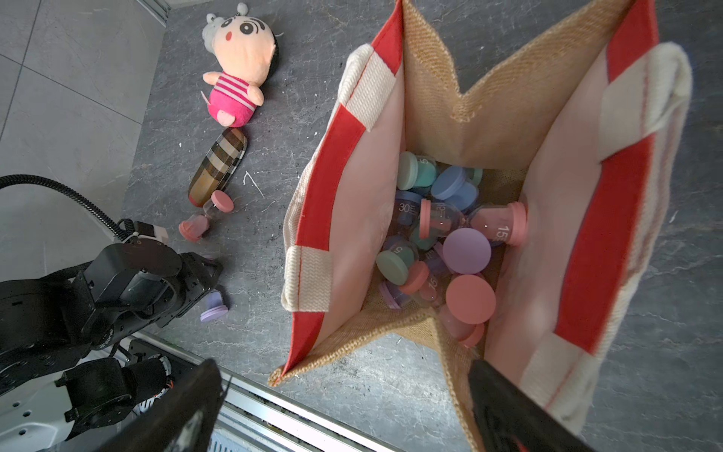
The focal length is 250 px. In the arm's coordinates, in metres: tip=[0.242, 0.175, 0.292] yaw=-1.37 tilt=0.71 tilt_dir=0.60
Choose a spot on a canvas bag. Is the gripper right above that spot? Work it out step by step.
Canvas bag: at (568, 123)
Spot straight below the gripper: (414, 302)
Error right in the image ≈ 0.122 m
Error up in the image ≈ 0.130 m
Image right, in the arm's axes = (cos(yaw), sin(yaw)) = (cos(-1.37), sin(-1.37)) = (0.199, -0.980)
Image up, in the arm's axes = (-sin(yaw), cos(yaw)) = (0.980, 0.199)
Move = error right · image right + error up · image up = 0.122 · (0.199, -0.980) + 0.130 · (0.980, 0.199) = (0.152, -0.094) m
Goal = tip + move = (0.242, 0.175) + (0.152, -0.094) = (0.394, 0.081) m
Distance to move = √(0.152² + (-0.094)²) = 0.179 m
Lined up (within 0.02 m)? 0.179 ≥ 0.02, so no
